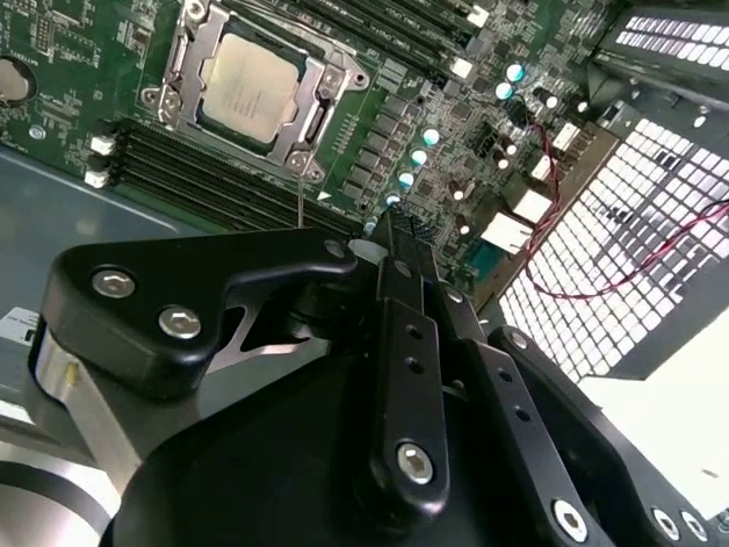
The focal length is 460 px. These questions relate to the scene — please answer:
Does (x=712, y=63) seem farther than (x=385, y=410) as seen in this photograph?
Yes

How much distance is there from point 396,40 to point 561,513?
0.212 metres

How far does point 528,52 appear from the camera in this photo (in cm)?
22.0

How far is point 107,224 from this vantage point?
24.5 centimetres

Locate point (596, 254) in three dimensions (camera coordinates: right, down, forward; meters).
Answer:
(0.096, -0.008, 0.191)

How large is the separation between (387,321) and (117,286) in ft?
0.158

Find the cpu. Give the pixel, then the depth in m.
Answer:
(253,87), 0.225 m

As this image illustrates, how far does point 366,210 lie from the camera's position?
0.876 ft

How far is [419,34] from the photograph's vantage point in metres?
0.215

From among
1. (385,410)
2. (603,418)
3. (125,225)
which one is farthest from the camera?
(125,225)

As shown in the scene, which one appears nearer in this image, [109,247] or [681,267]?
[109,247]

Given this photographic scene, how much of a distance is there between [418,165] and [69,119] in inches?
7.47

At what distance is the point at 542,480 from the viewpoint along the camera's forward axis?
6.8cm

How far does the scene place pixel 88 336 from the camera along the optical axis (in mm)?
69

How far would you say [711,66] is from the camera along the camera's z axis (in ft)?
0.473

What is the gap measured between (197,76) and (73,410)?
193 mm

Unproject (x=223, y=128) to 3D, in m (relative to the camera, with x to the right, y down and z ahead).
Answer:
(-0.074, -0.076, 0.241)

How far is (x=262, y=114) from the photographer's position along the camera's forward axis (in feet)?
0.761
